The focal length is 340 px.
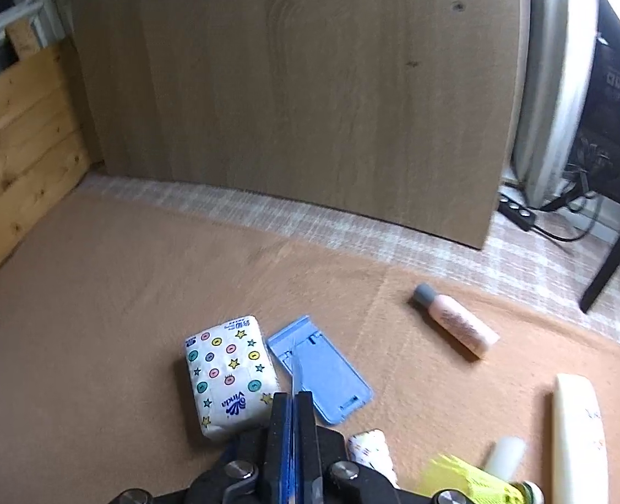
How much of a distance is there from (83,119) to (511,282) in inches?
26.63

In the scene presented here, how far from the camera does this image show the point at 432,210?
11.51 inches

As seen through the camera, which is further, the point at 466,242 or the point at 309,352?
the point at 466,242

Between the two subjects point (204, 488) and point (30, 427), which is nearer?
point (204, 488)

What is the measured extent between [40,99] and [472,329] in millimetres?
673

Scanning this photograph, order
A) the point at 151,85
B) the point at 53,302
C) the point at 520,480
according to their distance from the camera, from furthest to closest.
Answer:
the point at 151,85 → the point at 53,302 → the point at 520,480

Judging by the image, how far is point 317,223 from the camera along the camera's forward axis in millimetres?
333

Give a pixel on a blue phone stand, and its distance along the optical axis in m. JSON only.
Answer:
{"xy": [318, 373], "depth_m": 0.216}

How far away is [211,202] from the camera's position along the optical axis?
382mm

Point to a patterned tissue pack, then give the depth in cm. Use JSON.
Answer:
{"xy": [230, 379], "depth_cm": 19.4}

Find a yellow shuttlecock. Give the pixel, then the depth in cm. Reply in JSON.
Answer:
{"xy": [483, 489], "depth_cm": 12.4}

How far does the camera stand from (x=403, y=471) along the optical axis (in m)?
0.167

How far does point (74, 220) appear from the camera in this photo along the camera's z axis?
41.9 cm

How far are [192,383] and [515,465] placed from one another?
0.213 metres

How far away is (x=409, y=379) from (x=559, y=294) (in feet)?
0.560

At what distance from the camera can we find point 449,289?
0.835ft

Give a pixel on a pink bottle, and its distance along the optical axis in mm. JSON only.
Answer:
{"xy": [456, 321], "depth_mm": 219}

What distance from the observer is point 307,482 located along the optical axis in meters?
0.066

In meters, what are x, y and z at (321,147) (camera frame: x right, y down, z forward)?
(0.011, -0.099, 0.311)

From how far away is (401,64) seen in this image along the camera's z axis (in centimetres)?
23.4

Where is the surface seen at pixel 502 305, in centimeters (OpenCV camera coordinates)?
(15.6, 3.6, 23.9)
